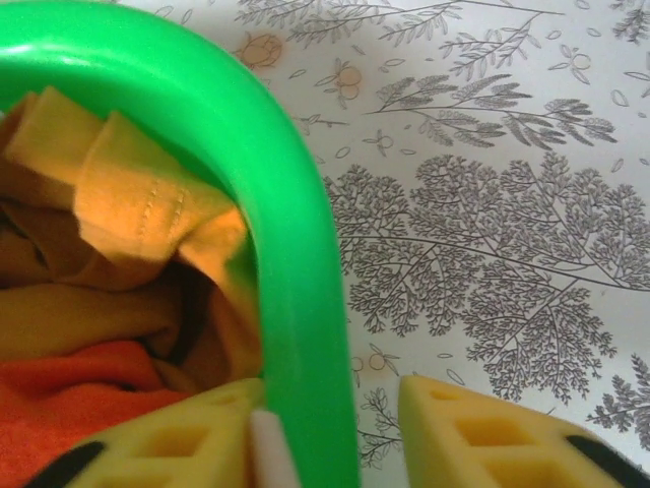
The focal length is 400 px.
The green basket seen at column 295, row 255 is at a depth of 8.6 centimeters.
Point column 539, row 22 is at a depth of 18.5 centimeters.
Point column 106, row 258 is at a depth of 11.7 centimeters.
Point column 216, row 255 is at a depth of 10.7 centimeters.
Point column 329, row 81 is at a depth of 18.6 centimeters.
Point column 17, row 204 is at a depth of 12.6 centimeters.
